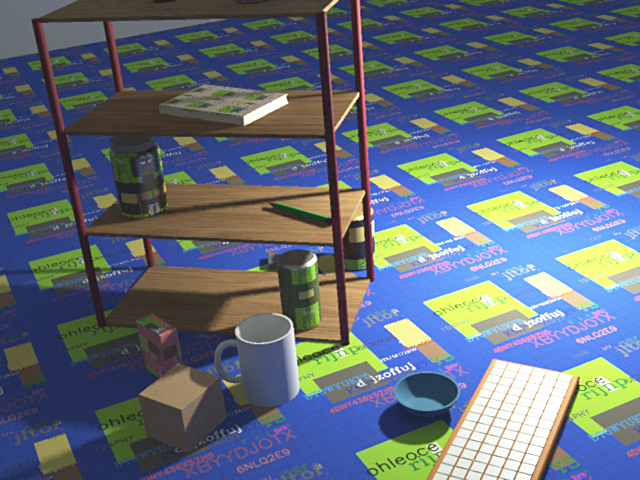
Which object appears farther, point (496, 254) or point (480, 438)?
point (496, 254)

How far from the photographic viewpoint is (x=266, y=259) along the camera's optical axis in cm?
173.0

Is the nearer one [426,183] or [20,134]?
[426,183]

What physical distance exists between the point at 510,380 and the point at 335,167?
15.76 inches

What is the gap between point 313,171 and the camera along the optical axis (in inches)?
83.61

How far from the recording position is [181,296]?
1611 mm

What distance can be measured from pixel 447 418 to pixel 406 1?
9.315 feet

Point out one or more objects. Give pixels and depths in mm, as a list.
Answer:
- mug (264,361): 1270 mm
- book (223,104): 1406 mm

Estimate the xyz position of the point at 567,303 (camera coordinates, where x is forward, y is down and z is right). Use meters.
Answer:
(1.500, 0.107, 0.417)

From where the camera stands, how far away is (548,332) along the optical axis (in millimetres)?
1426

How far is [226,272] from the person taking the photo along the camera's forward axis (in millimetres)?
1681

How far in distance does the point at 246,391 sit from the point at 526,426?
15.94 inches

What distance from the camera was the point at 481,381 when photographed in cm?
129.8

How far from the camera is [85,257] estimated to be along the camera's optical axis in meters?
1.48

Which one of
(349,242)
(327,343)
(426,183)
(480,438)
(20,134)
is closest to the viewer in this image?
(480,438)

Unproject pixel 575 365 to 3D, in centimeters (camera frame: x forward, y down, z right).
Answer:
(134.0, 18.9, 38.5)

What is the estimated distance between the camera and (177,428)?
121.5 centimetres

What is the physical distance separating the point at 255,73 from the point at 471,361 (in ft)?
5.89
